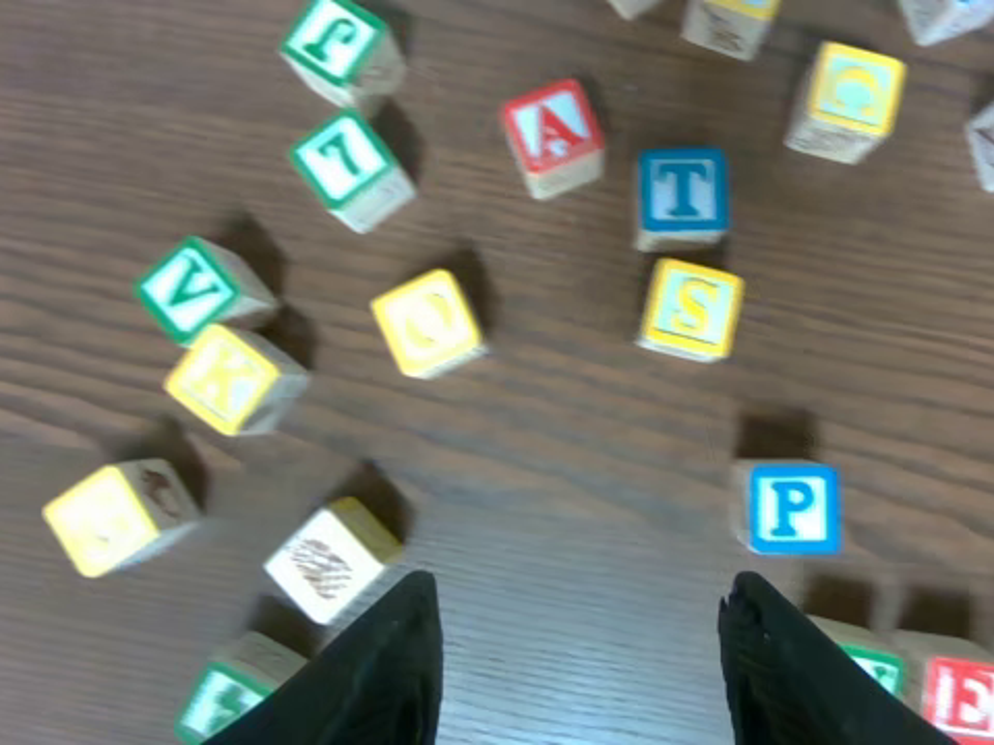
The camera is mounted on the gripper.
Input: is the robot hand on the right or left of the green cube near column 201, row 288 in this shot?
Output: right
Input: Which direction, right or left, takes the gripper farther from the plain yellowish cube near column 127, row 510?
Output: right
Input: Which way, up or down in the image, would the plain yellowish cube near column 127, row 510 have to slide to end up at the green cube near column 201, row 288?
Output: up
